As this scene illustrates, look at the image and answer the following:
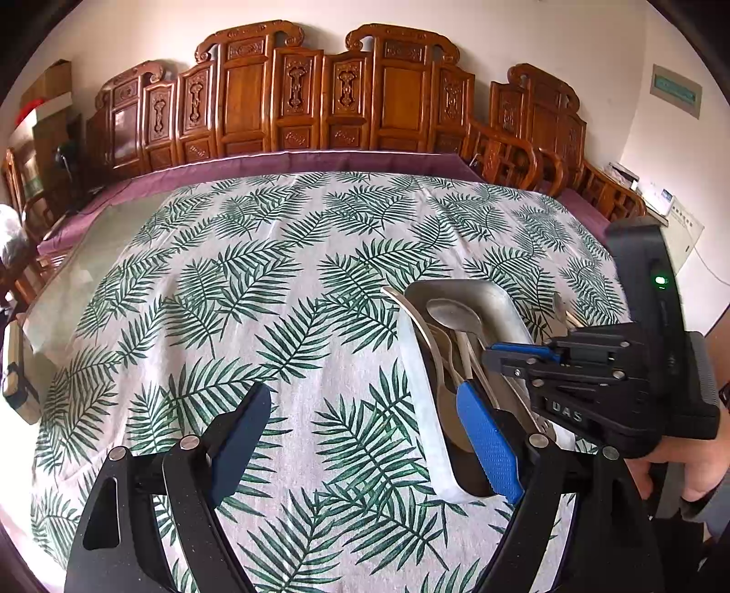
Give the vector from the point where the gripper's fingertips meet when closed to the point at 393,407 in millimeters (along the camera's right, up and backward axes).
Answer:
(27, -54, -116)

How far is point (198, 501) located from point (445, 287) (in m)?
0.283

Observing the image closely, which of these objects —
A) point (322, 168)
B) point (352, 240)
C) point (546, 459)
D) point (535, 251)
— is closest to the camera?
point (546, 459)

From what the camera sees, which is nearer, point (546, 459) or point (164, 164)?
point (546, 459)

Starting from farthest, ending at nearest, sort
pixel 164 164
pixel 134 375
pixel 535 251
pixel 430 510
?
1. pixel 164 164
2. pixel 535 251
3. pixel 134 375
4. pixel 430 510

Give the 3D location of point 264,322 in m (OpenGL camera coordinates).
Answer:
(-0.112, -0.013, -0.298)

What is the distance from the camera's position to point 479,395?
4.13 inches

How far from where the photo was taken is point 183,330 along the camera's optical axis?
0.911 feet

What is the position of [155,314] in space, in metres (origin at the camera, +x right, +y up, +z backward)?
(-0.267, -0.004, -0.285)

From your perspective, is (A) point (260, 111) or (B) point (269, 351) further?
(A) point (260, 111)

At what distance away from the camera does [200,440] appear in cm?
7.4

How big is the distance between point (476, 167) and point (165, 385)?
127.6 cm

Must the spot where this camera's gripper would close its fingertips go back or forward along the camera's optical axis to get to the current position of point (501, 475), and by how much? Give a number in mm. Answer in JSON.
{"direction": "back", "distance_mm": 58}

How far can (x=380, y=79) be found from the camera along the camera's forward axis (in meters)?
0.923

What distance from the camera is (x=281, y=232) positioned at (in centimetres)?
41.5

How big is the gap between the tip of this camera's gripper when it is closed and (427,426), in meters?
0.106

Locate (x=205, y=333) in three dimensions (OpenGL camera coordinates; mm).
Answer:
(-179, -26, -280)

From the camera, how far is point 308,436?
221 millimetres

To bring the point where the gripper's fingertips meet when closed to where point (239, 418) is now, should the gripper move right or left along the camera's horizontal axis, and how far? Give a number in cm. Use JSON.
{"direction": "left", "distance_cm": 4.5}

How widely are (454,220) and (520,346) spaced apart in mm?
365

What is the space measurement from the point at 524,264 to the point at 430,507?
39.9cm

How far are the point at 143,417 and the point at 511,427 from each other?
12.06 inches

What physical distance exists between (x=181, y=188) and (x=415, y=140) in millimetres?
1013

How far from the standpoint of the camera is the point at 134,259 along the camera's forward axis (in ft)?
1.179

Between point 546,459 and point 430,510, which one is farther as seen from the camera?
point 430,510

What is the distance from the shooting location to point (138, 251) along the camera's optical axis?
374 millimetres

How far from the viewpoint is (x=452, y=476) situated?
0.158 meters
